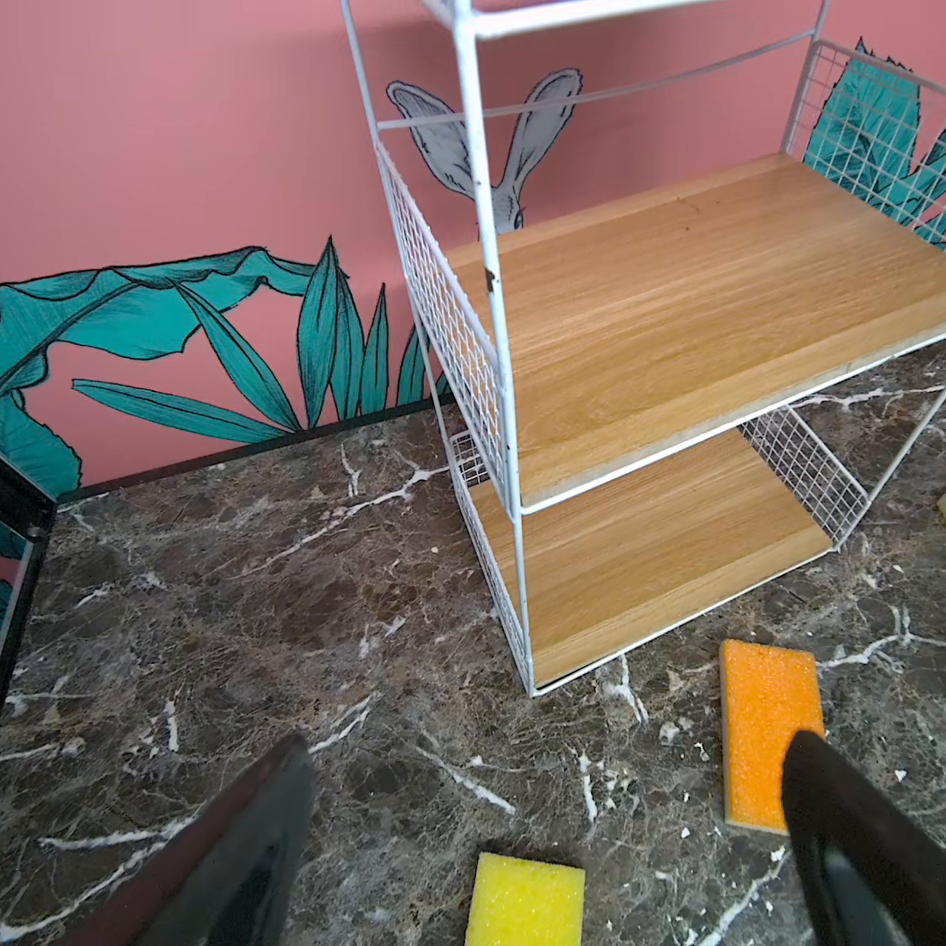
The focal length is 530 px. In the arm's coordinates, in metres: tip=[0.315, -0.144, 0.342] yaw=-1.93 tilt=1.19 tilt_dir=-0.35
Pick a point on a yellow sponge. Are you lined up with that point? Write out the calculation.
Yellow sponge: at (529, 898)
Spot straight below the gripper: (547, 901)
Error right in the image ≈ -0.011 m
Error up in the image ≈ 0.002 m
Image right, in the arm's axes = (cos(yaw), sin(yaw)) = (cos(-1.93), sin(-1.93)) = (-0.352, -0.936)
Image up, in the arm's axes = (-sin(yaw), cos(yaw)) = (0.936, -0.352)
Move = error right × image right + error up × image up = -0.011 × (-0.352, -0.936) + 0.002 × (0.936, -0.352) = (0.006, 0.010) m
Goal = tip + move = (0.315, -0.144) + (0.006, 0.010) = (0.321, -0.134) m
Length of the move = √(0.006² + 0.010²) = 0.012 m
Lined up (within 0.02 m)? 0.012 < 0.02, so yes
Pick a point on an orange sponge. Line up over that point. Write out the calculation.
Orange sponge: at (771, 694)
Spot straight below the gripper: (547, 901)
Error right in the image ≈ 0.168 m
Error up in the image ≈ 0.112 m
Image right, in the arm's axes = (cos(yaw), sin(yaw)) = (cos(-1.93), sin(-1.93)) = (-0.352, -0.936)
Image up, in the arm's axes = (-sin(yaw), cos(yaw)) = (0.936, -0.352)
Move = error right × image right + error up × image up = 0.168 × (-0.352, -0.936) + 0.112 × (0.936, -0.352) = (0.046, -0.197) m
Goal = tip + move = (0.315, -0.144) + (0.046, -0.197) = (0.361, -0.341) m
Length of the move = √(0.046² + (-0.197)²) = 0.202 m
Lined up before moving (within 0.02 m)? 0.202 ≥ 0.02, so no
